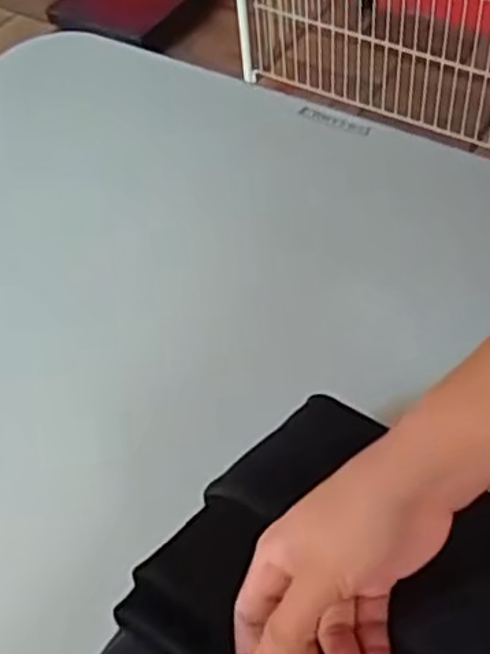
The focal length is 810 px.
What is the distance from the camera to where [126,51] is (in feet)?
2.932

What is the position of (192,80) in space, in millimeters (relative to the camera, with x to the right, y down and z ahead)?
(-52, -260, 866)

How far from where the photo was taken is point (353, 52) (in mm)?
1861

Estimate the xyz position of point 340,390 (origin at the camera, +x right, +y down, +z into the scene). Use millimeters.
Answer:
(102, 67, 846)

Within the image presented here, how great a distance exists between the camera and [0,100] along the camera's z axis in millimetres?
863

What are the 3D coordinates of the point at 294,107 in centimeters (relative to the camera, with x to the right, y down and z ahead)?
(5.3, -22.2, 81.7)

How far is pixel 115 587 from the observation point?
2.732 ft

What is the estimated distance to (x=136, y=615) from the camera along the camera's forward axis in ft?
1.363

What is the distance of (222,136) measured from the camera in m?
0.817

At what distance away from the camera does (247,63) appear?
2.018m

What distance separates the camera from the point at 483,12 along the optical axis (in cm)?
162.7

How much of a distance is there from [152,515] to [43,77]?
0.466 m

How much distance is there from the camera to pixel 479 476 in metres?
0.370

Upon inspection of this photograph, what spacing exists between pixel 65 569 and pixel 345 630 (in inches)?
19.19
